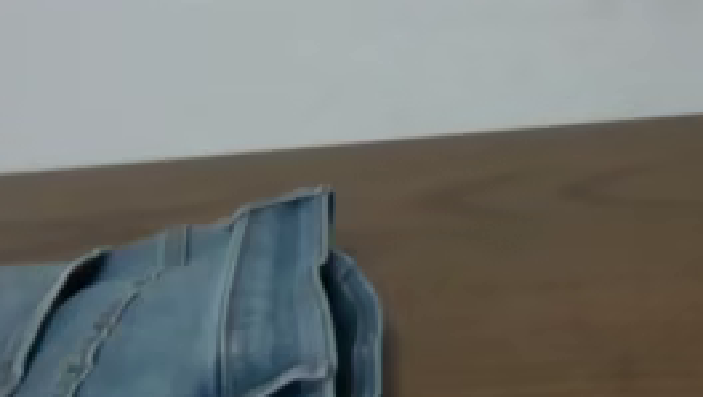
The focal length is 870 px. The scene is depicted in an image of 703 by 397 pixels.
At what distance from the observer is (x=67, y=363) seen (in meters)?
0.327

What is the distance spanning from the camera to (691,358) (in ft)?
1.190

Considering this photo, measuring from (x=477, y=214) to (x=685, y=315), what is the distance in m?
0.156

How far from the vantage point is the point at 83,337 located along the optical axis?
34.4cm

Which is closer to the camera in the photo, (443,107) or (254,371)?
(254,371)

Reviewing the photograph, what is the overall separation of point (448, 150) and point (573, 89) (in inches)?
3.91

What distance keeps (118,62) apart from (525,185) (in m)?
0.294

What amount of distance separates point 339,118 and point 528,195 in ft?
0.554

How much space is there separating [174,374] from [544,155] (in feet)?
1.093

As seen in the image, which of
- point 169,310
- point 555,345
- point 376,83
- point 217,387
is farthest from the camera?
point 376,83

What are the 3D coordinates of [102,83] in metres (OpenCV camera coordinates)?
(-0.165, -0.078, 0.652)

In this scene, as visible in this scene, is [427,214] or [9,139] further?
[9,139]

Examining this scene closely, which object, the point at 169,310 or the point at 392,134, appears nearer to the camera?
the point at 169,310

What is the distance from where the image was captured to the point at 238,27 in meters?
0.620

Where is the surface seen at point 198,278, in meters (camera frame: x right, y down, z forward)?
(-0.058, 0.032, 0.364)

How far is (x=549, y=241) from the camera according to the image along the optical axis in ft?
1.557

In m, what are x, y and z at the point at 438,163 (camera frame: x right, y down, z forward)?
(0.060, -0.023, 0.588)

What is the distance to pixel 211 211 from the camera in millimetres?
578

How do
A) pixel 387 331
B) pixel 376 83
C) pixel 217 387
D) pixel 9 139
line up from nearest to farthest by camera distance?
pixel 217 387 < pixel 387 331 < pixel 376 83 < pixel 9 139

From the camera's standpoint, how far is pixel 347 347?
0.354 metres

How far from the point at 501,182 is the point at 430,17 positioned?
128mm

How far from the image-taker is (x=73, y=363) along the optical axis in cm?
32.5

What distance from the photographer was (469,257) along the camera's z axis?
47.5 centimetres
